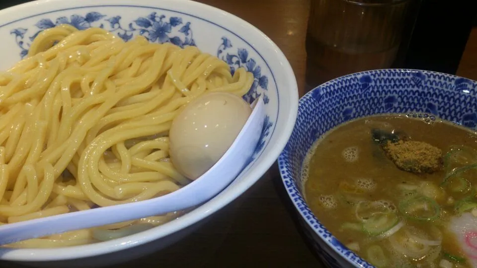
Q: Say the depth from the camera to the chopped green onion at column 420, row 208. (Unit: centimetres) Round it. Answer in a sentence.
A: The distance from the camera to the chopped green onion at column 420, row 208 is 25 cm.
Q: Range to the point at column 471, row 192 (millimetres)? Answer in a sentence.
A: The z-distance from the camera to the point at column 471, row 192 is 258 mm.
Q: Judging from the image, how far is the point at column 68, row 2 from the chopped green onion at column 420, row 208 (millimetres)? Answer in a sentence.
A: As the crow flies, the point at column 68, row 2 to the chopped green onion at column 420, row 208 is 207 mm.
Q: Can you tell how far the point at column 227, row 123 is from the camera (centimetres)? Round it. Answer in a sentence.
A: The point at column 227, row 123 is at a depth of 23 cm.
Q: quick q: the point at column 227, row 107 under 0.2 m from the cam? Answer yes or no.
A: No.
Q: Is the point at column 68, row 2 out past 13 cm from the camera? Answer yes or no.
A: Yes.
